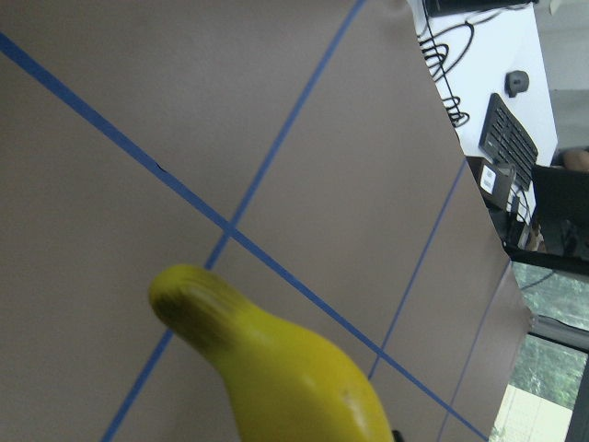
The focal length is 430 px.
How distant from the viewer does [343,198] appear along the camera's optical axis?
1.861 ft

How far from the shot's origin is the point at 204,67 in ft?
1.278

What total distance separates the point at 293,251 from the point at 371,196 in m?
0.164

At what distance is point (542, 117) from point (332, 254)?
1216 mm

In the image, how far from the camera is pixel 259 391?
14.2 centimetres

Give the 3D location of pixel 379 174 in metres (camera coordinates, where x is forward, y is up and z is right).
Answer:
(0.617, 0.070, 0.123)

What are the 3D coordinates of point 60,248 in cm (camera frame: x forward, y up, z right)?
(32.9, -1.9, -18.0)

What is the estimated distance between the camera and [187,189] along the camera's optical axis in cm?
39.9

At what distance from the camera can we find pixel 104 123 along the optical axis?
0.336 m

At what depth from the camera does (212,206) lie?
0.421 meters

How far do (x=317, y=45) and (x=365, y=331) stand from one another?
0.420 m

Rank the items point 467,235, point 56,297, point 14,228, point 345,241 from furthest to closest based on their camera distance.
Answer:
1. point 467,235
2. point 345,241
3. point 56,297
4. point 14,228

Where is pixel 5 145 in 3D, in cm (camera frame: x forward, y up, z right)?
(29.2, 5.3, -19.9)

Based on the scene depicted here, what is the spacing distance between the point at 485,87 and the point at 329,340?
80.6cm

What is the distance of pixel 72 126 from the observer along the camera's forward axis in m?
0.320

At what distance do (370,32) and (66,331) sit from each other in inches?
18.86

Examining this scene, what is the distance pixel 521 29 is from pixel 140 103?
1.196 m

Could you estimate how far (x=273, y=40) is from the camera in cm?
44.0

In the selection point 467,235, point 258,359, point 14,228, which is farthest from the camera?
point 467,235

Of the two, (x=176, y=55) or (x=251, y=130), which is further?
(x=251, y=130)

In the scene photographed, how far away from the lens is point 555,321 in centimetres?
131.0

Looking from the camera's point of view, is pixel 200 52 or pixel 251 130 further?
pixel 251 130

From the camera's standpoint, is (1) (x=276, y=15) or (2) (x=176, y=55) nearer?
(2) (x=176, y=55)
